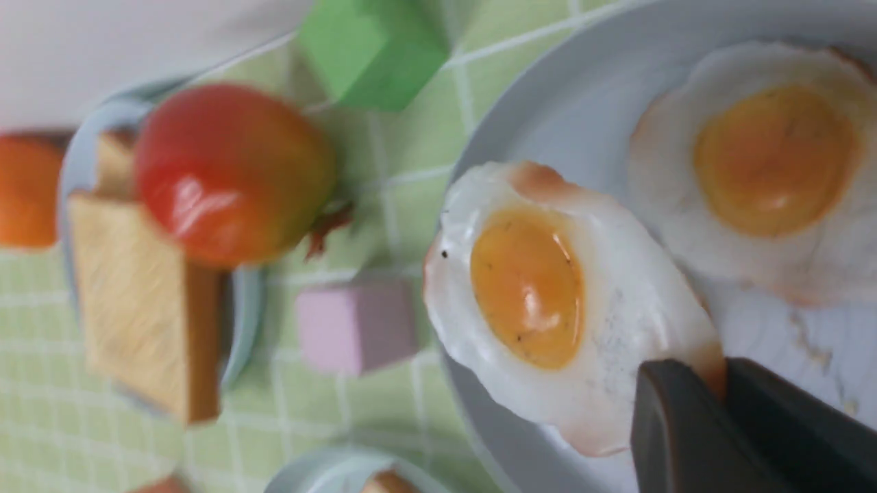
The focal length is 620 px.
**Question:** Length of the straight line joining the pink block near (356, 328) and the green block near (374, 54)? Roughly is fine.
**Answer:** Approximately 4 inches

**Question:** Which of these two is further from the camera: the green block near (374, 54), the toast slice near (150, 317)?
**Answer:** The toast slice

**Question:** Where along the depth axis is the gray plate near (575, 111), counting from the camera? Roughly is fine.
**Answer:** Approximately 8 inches

